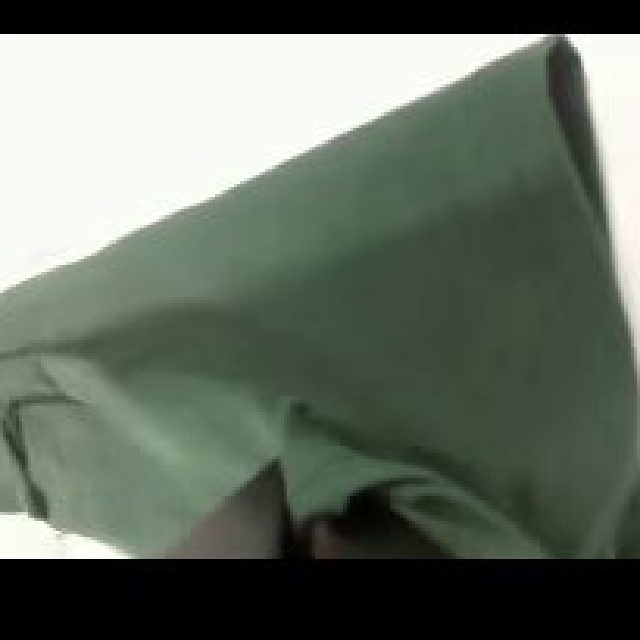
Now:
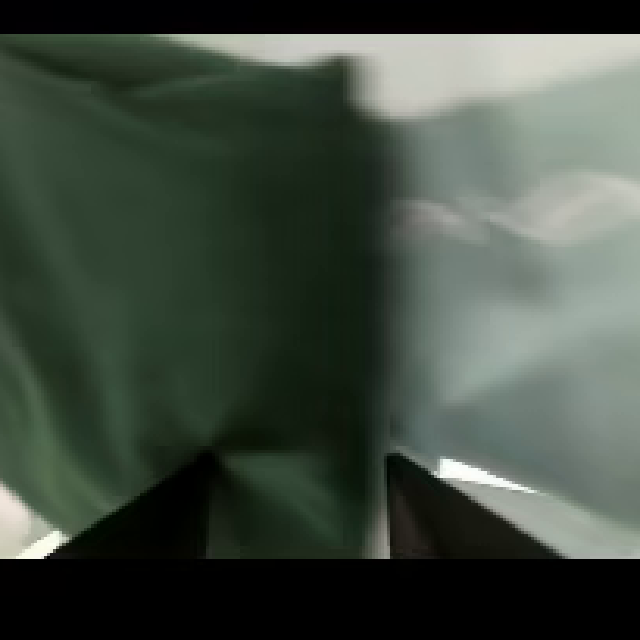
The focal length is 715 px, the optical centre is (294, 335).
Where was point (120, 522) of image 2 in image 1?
on the gripper
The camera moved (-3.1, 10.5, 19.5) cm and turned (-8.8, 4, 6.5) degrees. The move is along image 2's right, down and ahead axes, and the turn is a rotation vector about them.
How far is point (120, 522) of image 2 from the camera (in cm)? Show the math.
Match in image 1: it moves with the camera, so can't triangulate
Estimated depth: about 14.4 cm
